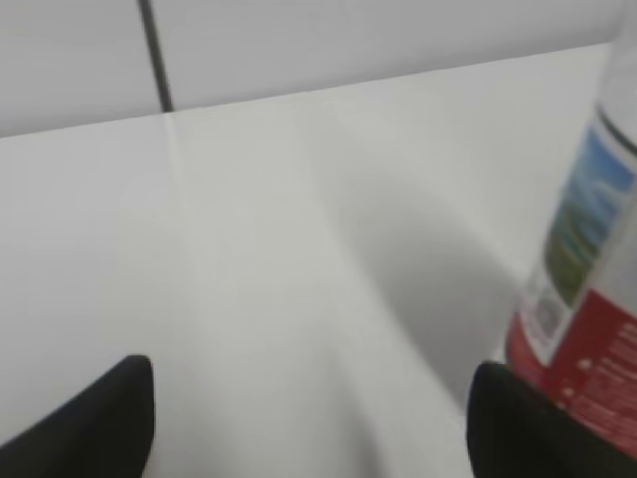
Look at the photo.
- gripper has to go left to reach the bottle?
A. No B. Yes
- A.
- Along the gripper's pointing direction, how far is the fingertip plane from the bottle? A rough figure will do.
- 1 centimeter
